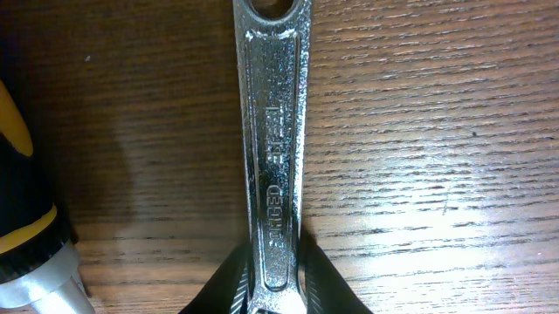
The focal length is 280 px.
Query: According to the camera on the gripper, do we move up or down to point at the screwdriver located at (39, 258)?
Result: Up
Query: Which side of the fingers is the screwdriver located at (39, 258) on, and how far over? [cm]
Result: 6.5 centimeters left
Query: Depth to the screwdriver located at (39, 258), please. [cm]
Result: 7.8 centimeters
